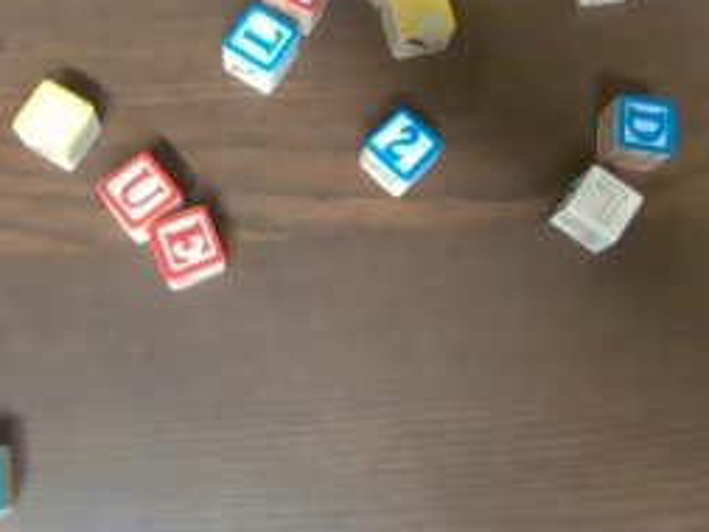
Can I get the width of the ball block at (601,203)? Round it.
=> Something like 3 centimeters.
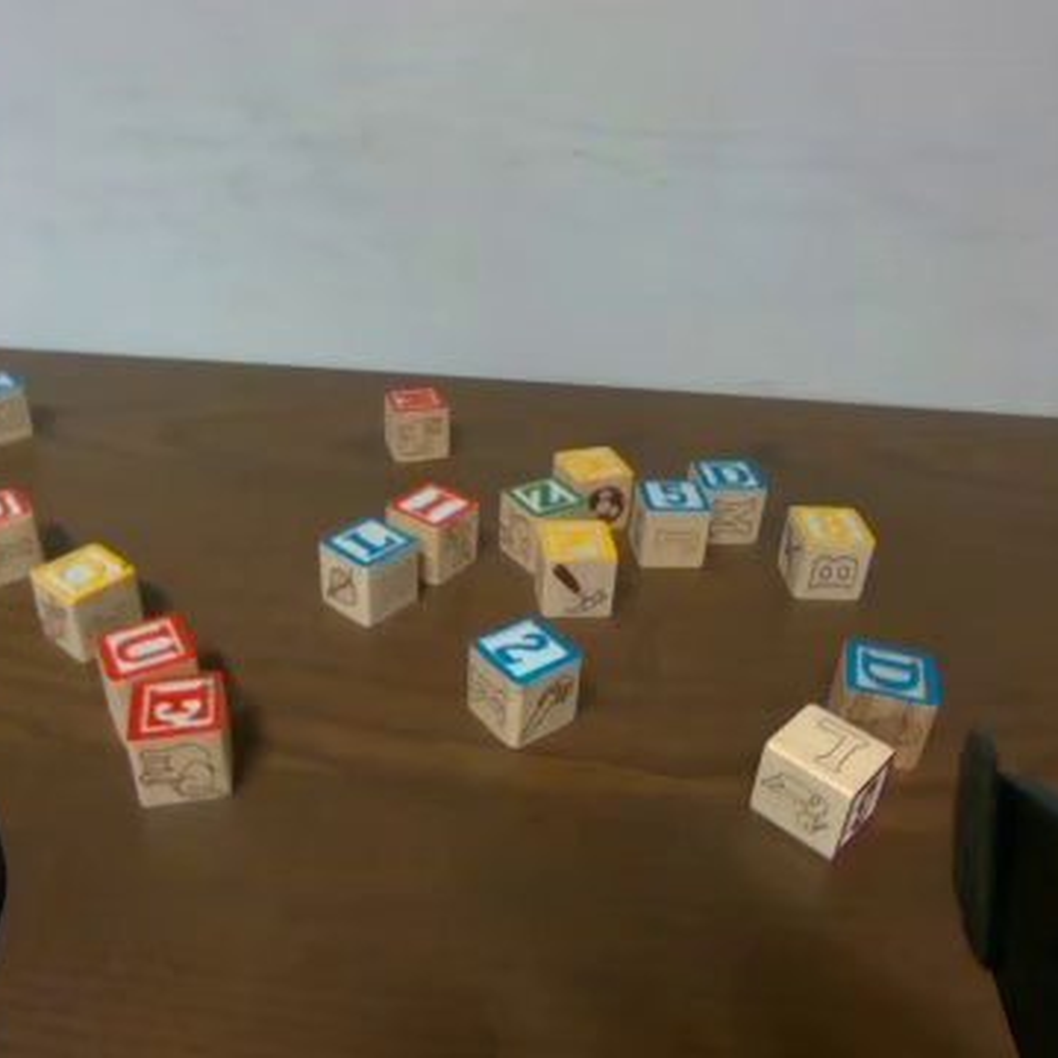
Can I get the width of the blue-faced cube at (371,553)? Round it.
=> Something like 4 centimeters.
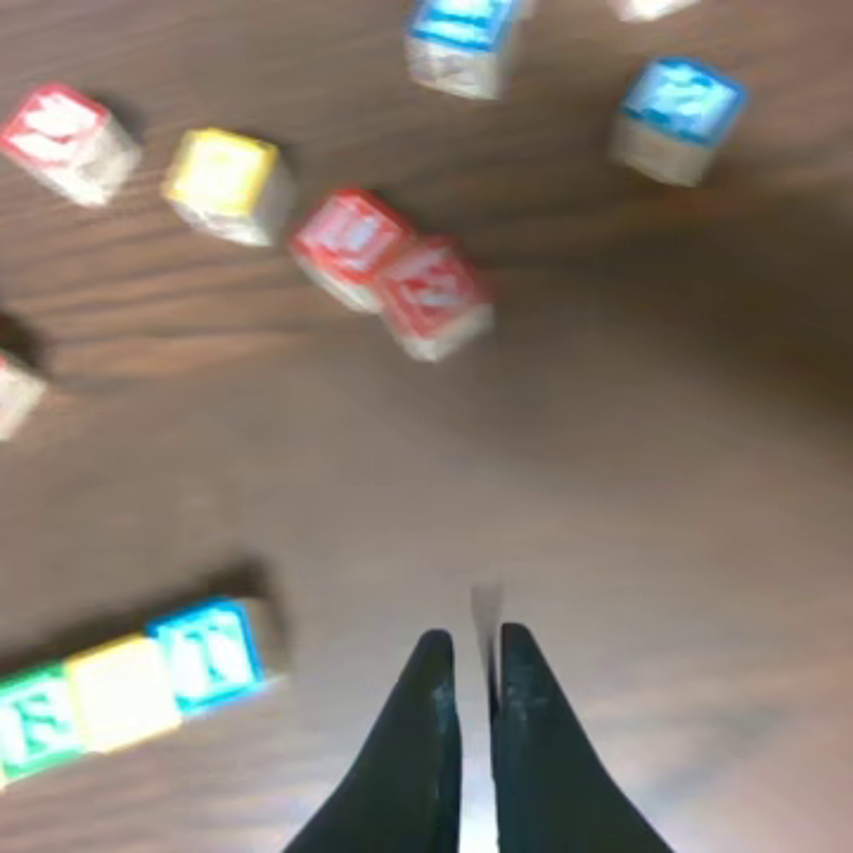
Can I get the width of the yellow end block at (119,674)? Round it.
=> Something like 3 centimeters.
